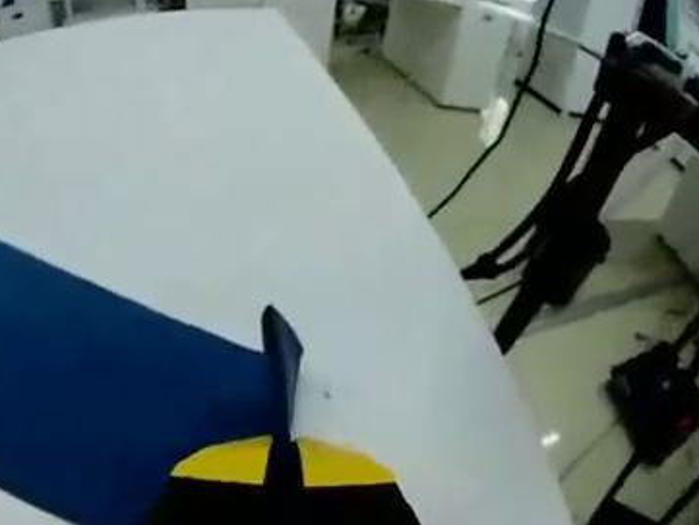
**Quick one: depth of the spot at x=4, y=165?**
0.251 meters

**Between the spot at x=295, y=41 and the white table @ x=155, y=138, which is nearer the lens?**
The white table @ x=155, y=138

**In this picture, how far from the camera is the spot at x=275, y=61?**
0.473 meters

**Report the depth value at the spot at x=250, y=107.**
0.363 meters

**Depth estimate for the spot at x=457, y=22, please.**
2.265 meters

